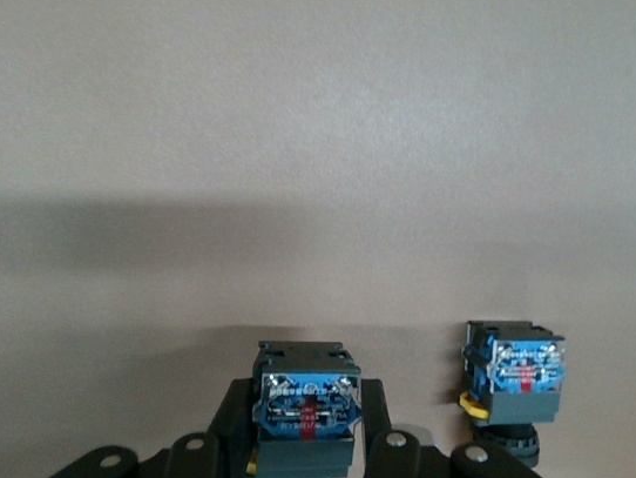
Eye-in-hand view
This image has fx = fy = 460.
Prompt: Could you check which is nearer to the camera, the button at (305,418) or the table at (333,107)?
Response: The closer one is the button.

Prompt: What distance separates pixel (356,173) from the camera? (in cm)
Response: Looks like 19.2 cm.

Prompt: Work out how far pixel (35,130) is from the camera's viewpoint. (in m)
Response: Depth: 0.177 m.

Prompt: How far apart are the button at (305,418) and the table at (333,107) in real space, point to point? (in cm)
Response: Close to 12.0 cm.

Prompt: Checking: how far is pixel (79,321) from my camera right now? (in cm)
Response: About 18.9 cm.

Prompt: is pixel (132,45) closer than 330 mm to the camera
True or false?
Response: true

